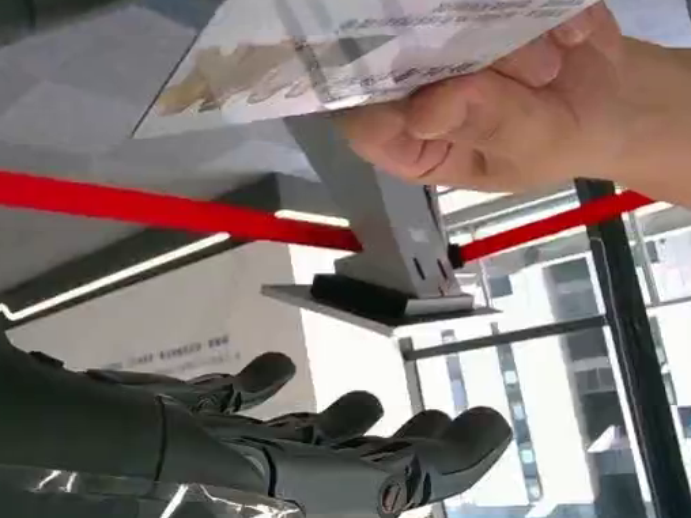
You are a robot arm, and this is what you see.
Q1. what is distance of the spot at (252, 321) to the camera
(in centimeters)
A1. 337.9 cm or so.

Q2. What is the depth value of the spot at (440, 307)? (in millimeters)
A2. Depth: 1154 mm.

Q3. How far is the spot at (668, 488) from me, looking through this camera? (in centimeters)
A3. Its depth is about 313.0 cm.

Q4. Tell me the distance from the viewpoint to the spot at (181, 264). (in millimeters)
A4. I'd say 3775 mm.

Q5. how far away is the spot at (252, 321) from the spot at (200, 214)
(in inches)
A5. My estimate is 99.5 in.

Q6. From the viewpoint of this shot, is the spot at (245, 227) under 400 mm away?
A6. No.

